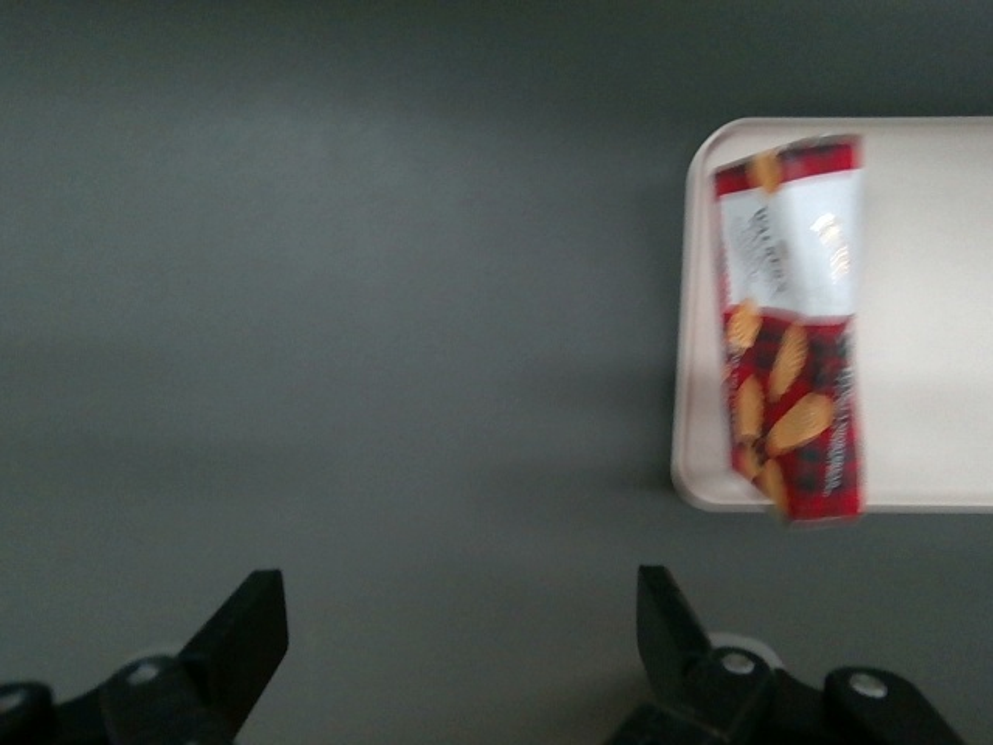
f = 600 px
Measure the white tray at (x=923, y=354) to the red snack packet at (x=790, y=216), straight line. 19.4 centimetres.
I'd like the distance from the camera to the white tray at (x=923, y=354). 42.0 centimetres.
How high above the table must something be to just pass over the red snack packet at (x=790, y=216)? 10.9 centimetres.
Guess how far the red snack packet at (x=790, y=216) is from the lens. 31.2 centimetres.
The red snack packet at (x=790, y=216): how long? 20.4 centimetres.
